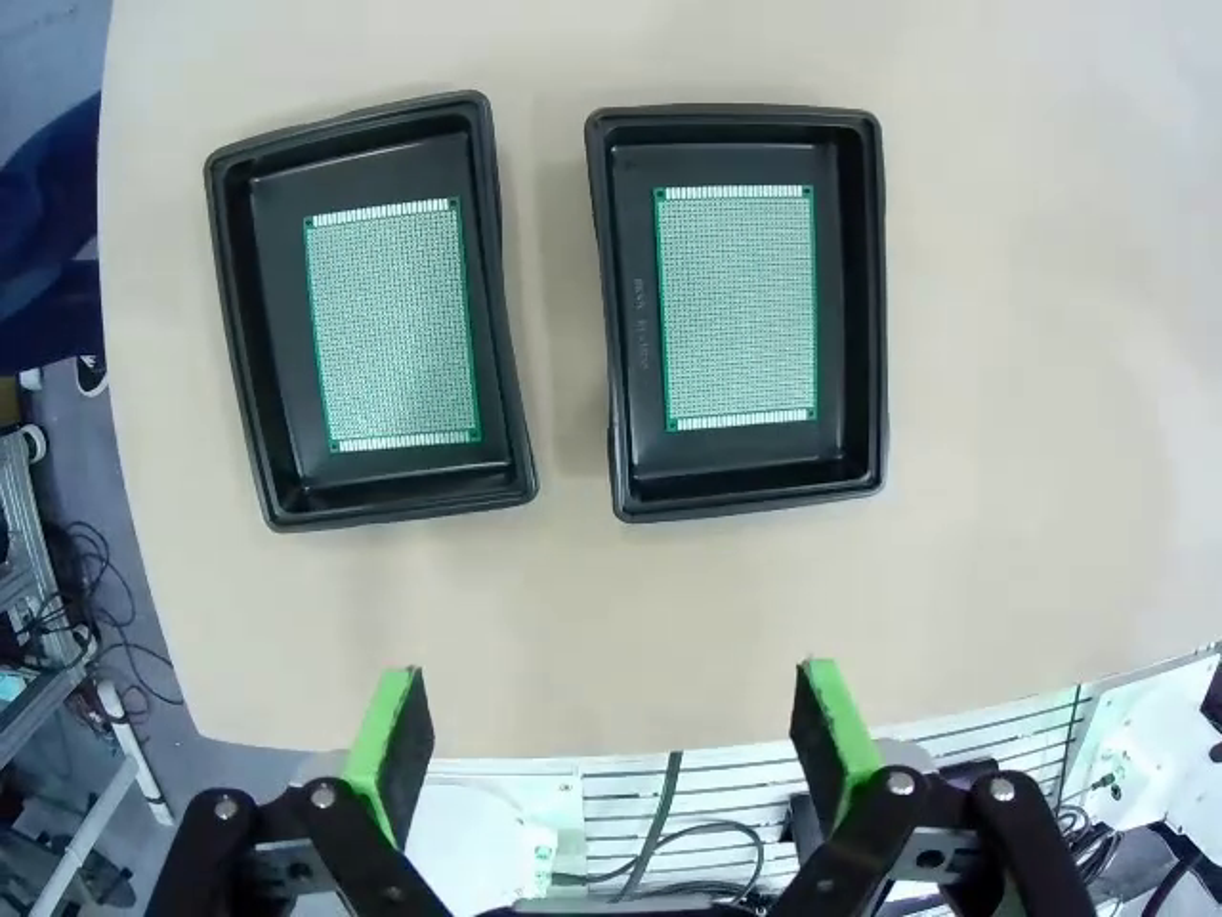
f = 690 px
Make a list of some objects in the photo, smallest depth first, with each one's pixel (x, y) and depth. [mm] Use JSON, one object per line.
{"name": "black plastic tray", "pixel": [260, 190], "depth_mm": 290}
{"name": "green perforated circuit board", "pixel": [388, 297], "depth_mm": 314}
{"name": "green perforated circuit board", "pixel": [737, 262], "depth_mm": 321}
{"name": "black plastic tray", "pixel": [657, 474], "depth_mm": 350}

